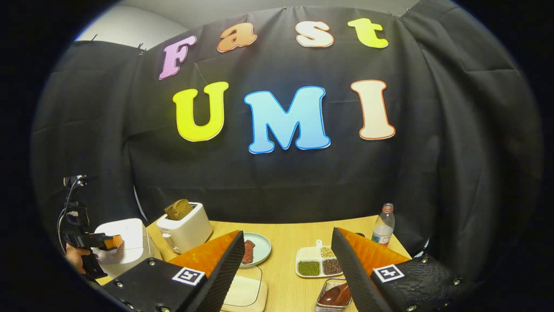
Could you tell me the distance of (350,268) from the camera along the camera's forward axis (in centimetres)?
8.0

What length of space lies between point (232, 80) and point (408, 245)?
4.212 feet

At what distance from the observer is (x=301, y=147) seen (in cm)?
70.1

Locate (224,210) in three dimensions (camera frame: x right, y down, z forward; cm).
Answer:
(-25.8, 29.7, 77.8)

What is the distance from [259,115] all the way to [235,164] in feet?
0.858

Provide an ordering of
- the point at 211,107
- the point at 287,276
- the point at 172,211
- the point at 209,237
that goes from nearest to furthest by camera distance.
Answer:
the point at 287,276 < the point at 172,211 < the point at 209,237 < the point at 211,107

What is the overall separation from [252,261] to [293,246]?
16.2 centimetres

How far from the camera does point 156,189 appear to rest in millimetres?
815

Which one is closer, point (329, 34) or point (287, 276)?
point (287, 276)

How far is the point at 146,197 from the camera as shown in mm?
834

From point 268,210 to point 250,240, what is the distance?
196 millimetres

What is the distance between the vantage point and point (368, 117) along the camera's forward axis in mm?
651

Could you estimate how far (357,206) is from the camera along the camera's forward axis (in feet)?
2.285

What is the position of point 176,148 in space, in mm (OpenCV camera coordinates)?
(-514, -48, 772)

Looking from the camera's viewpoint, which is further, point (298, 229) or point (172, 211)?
point (298, 229)

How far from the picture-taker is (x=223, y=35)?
69.9cm

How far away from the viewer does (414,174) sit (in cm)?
60.1
